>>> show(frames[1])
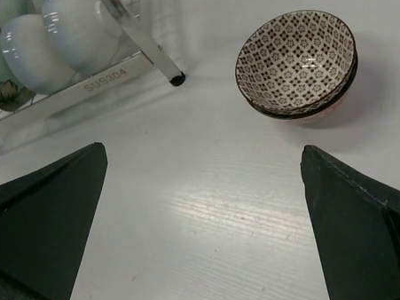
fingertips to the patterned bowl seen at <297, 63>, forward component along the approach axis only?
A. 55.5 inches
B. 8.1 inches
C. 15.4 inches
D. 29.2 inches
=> B
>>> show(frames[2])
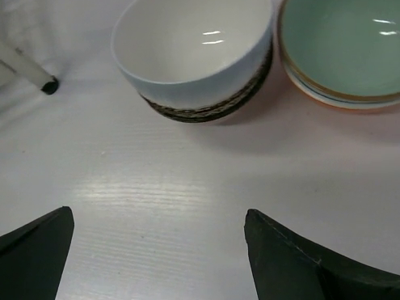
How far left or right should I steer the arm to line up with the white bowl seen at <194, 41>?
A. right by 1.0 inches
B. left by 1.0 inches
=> A
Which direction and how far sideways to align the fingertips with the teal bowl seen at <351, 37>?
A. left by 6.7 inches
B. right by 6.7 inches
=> B
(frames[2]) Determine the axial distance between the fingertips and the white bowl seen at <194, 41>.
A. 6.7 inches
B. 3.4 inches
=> A
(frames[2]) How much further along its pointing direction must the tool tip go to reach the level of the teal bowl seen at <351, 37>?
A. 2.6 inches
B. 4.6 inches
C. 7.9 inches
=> C
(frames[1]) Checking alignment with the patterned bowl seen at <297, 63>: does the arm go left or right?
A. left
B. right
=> B
